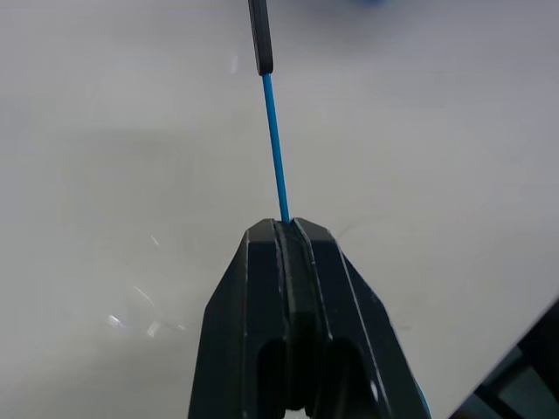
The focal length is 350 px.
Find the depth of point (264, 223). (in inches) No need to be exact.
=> 3 inches
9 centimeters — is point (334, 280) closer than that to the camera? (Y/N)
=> Y
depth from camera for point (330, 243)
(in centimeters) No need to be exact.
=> 7 centimeters
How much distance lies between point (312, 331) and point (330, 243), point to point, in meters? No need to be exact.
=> 0.02 meters
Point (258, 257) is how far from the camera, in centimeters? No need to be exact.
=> 7 centimeters
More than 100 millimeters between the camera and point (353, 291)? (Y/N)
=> N
